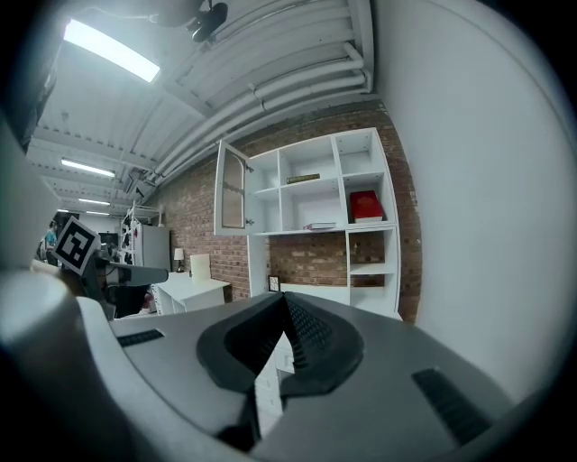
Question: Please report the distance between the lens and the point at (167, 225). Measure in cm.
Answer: 220.4

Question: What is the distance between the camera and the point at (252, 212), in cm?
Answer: 106.4

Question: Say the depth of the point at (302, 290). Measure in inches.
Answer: 40.8

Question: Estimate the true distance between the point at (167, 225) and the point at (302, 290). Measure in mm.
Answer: 2815

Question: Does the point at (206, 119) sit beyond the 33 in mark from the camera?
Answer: yes

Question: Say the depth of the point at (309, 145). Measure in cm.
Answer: 91.0

